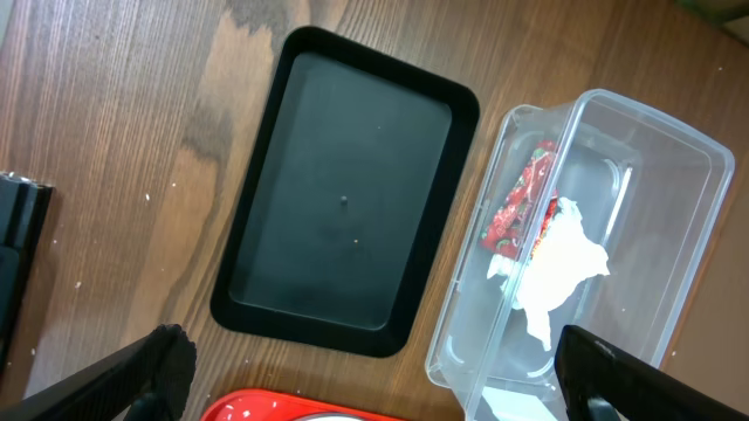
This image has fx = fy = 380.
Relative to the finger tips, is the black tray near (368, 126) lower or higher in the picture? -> Higher.
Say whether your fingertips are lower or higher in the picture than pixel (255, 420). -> Higher.
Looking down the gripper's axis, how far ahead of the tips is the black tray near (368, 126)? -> 11.9 in.
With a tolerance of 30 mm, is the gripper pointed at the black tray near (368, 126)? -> Yes.
